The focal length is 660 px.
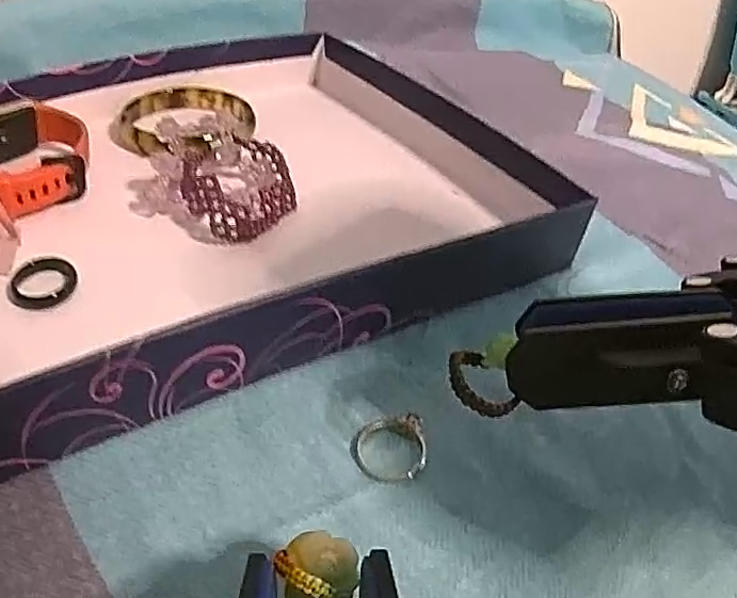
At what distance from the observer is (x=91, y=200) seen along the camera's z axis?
9.08 inches

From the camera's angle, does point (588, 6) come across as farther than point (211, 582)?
Yes

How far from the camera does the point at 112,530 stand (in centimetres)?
13.5

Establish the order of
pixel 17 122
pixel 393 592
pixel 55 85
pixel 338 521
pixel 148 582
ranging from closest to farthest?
pixel 393 592 → pixel 148 582 → pixel 338 521 → pixel 17 122 → pixel 55 85

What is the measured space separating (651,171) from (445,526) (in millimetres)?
280

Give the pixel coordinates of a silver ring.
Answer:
(390, 447)

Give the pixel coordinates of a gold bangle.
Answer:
[186, 115]

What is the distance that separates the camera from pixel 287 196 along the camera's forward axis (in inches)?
9.51

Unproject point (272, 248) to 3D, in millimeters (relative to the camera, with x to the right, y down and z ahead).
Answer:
(-33, -18, 224)

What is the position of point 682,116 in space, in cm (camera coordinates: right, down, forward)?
(24.4, -15.0, 45.9)

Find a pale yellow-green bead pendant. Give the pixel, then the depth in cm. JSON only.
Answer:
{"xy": [321, 592], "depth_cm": 11.0}

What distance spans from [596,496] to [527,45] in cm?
49.4

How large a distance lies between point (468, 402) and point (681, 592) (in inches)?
3.12

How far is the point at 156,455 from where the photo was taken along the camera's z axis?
15.3 centimetres

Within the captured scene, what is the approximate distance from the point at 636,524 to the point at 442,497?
0.057 metres

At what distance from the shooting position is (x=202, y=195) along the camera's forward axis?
22.2 centimetres

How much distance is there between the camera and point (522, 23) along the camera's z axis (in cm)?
54.9

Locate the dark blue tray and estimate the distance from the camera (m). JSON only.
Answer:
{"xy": [137, 401], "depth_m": 0.149}

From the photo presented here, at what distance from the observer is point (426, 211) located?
26.2 cm

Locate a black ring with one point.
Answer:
(44, 283)

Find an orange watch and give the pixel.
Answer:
(10,173)

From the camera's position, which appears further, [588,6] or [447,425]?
[588,6]

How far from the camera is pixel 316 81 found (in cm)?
34.8
